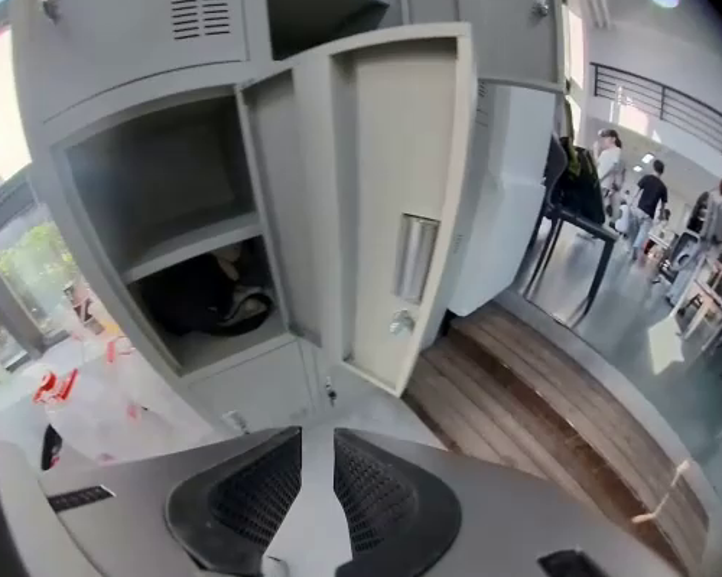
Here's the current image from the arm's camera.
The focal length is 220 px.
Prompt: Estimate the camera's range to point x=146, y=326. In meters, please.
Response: 0.251 m.

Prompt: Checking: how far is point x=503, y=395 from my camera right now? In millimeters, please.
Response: 757 mm.

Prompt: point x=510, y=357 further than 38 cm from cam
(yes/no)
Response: Yes.

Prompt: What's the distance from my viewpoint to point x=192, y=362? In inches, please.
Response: 13.1 in.

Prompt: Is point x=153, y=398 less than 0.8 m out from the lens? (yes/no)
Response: Yes.

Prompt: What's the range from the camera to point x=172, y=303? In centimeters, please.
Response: 34.9 cm.

